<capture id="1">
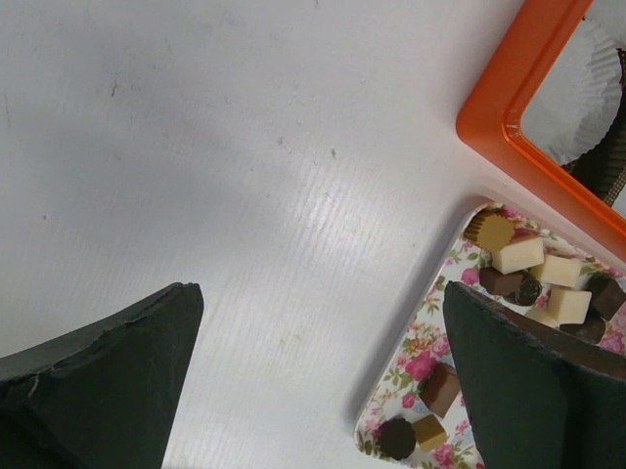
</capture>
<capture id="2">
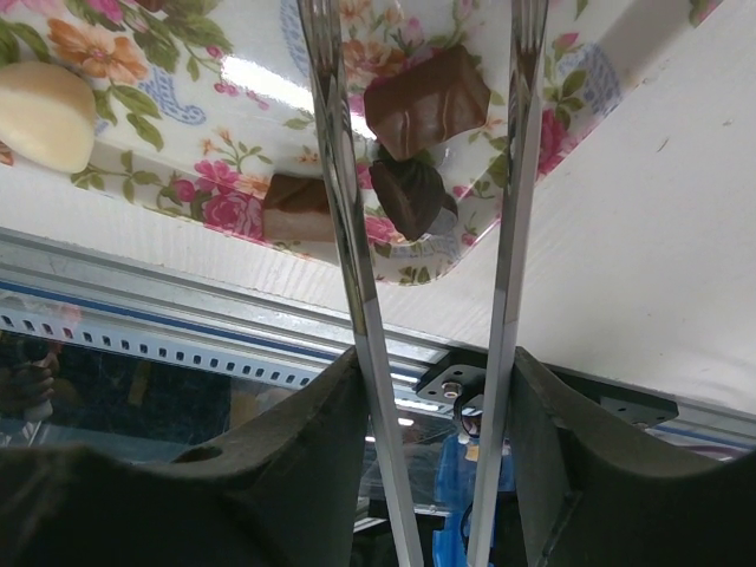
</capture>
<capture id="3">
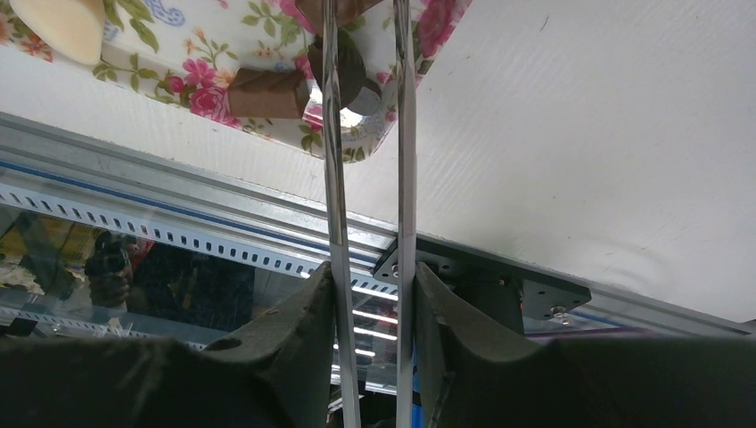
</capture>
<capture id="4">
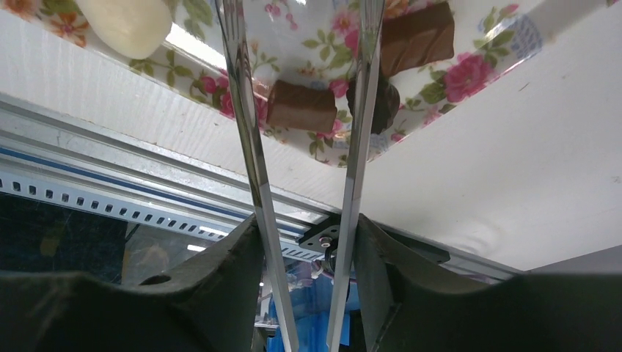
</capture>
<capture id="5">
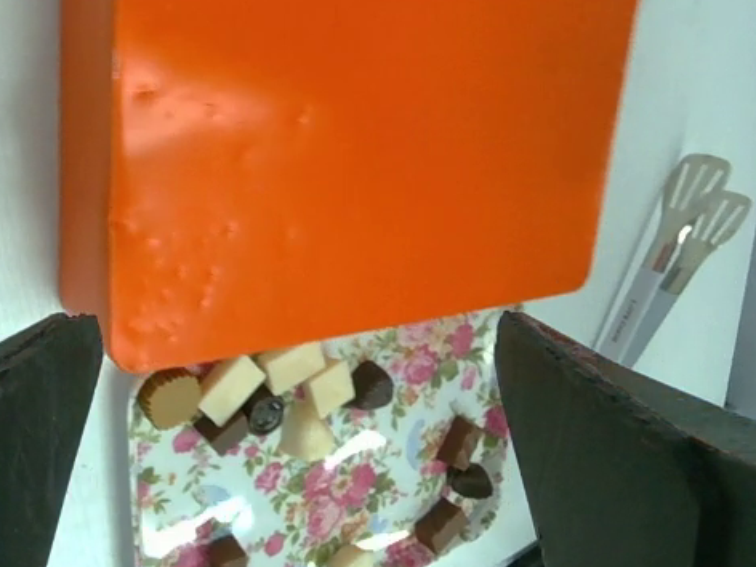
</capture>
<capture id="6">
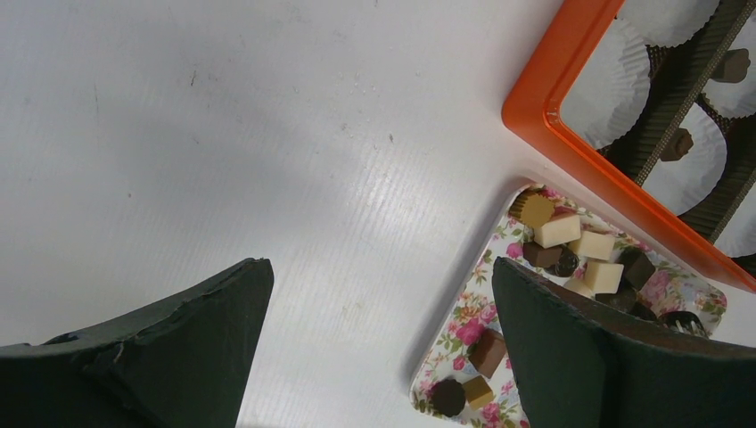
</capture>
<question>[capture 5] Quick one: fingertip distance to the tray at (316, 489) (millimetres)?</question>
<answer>320 mm.</answer>
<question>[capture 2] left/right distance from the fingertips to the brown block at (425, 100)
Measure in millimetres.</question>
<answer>Left: 3 mm.</answer>
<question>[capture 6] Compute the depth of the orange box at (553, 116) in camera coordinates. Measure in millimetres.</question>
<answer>245 mm.</answer>
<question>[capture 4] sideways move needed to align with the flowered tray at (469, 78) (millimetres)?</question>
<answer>Right: 82 mm.</answer>
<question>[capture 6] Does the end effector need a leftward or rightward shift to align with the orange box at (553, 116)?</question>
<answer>Right.</answer>
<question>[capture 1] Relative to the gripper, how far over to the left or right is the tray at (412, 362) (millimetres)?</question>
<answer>Right: 69 mm.</answer>
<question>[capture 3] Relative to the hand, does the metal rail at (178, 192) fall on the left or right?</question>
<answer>Left.</answer>
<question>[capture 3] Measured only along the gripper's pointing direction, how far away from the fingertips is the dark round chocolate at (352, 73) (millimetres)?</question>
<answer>72 mm.</answer>
